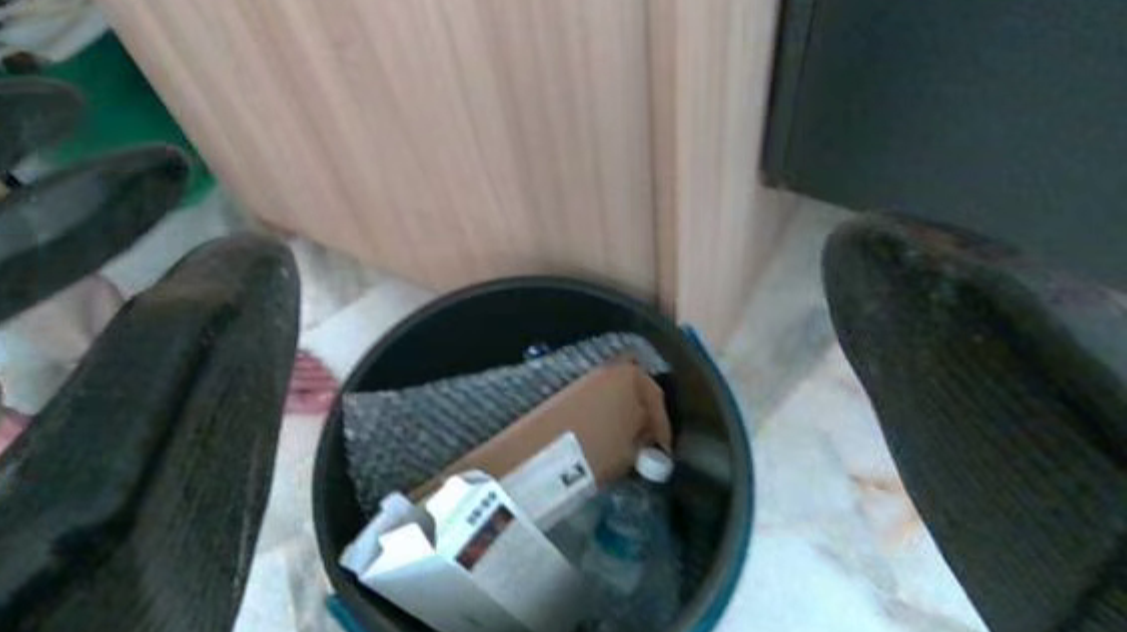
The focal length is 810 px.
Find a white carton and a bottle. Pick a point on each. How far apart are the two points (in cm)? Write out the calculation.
White carton: at (467, 565), depth ≈ 51.6 cm
Bottle: at (631, 557), depth ≈ 62.1 cm
Gap across the image ≈ 12.9 cm
Depth gap = 62.1 - 51.6 = 10.5 cm
Total distance = √(gap across the image² + depth gap²) = √(12.9² + 10.5²) = 16.6 cm
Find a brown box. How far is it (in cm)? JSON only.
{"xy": [613, 407], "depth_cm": 61.1}
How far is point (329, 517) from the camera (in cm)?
54.4
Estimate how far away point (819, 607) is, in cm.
69.1
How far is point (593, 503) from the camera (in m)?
0.644
